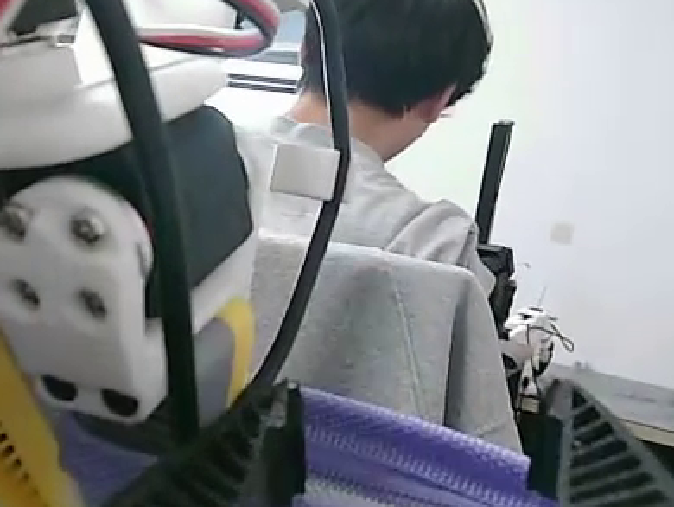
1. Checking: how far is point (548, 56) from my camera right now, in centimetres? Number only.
179.7
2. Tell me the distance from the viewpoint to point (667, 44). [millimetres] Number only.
1696
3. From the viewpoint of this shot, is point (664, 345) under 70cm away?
No
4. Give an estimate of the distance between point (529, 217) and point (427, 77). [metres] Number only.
1.042
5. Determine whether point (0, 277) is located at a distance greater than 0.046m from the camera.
Yes
